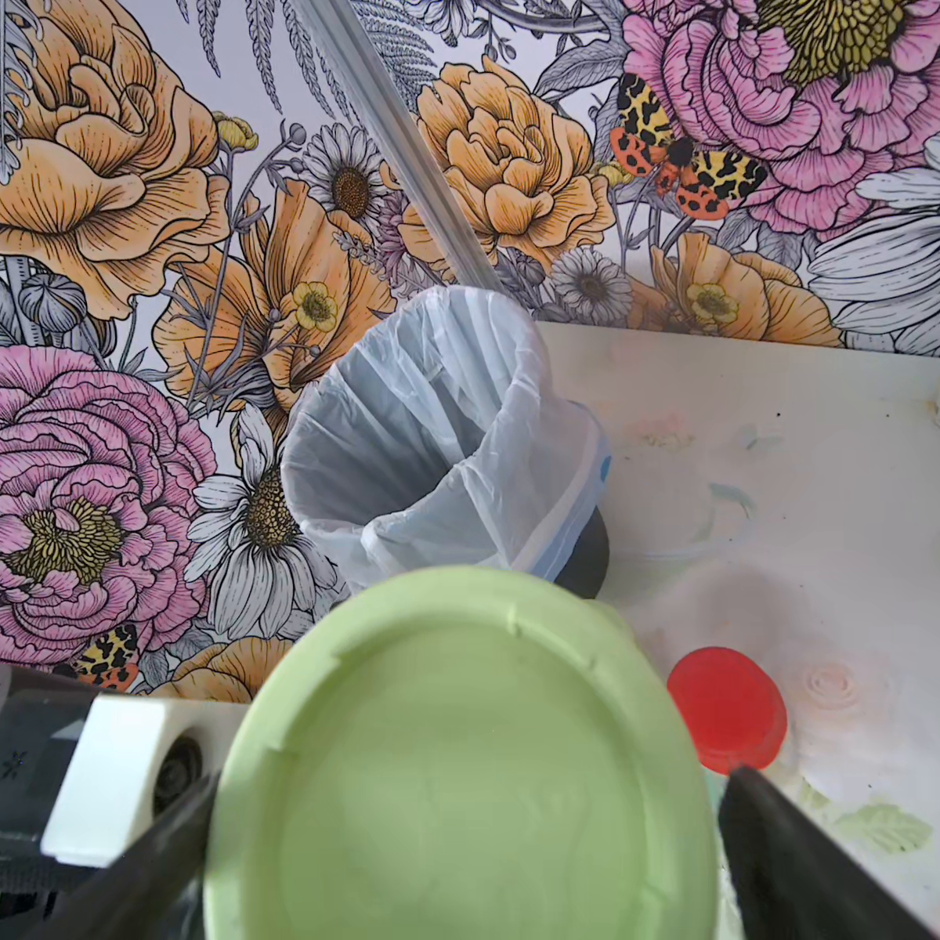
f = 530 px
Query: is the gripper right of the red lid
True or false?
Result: false
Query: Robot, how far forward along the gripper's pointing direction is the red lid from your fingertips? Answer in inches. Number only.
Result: 7.0
